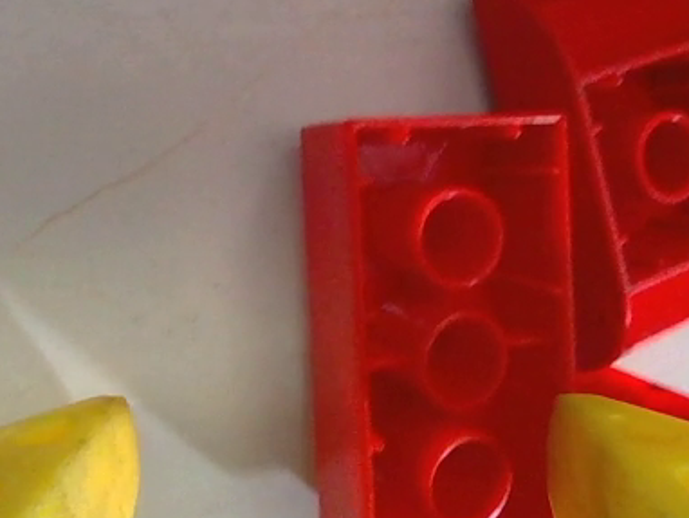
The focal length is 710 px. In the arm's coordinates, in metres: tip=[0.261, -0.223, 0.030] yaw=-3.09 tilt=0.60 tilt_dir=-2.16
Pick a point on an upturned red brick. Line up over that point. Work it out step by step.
Upturned red brick: pixel (435, 333)
Where the gripper would land: (340, 432)
Gap right in the image ≈ 0.010 m
Gap up in the image ≈ 0.014 m
Image right, in the arm's axes = (cos(yaw), sin(yaw)) = (cos(-3.09), sin(-3.09)) = (-0.999, -0.052)
Image up, in the arm's axes = (-sin(yaw), cos(yaw)) = (0.052, -0.999)
Move = gap right × image right + gap up × image up = 0.010 × (-0.999, -0.052) + 0.014 × (0.052, -0.999) = (-0.009, -0.015) m
New position = tip + move = (0.261, -0.223) + (-0.009, -0.015) = (0.252, -0.238) m
Distance to move = √((-0.009)² + (-0.015)²) = 0.017 m
Lined up before moving (within 0.02 m)? 0.017 < 0.02, so yes
